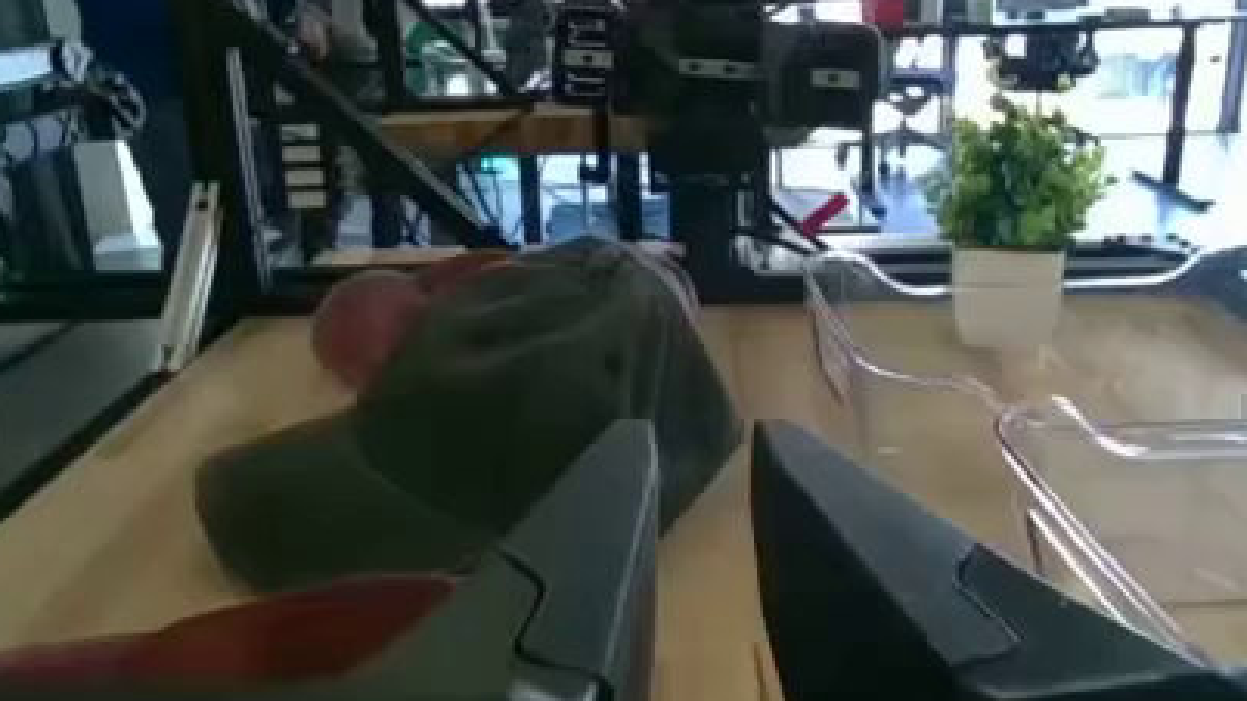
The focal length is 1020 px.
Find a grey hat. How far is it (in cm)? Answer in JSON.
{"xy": [550, 352], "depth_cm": 45.0}
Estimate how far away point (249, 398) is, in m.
0.64
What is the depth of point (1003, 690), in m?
0.06
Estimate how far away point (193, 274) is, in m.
0.72
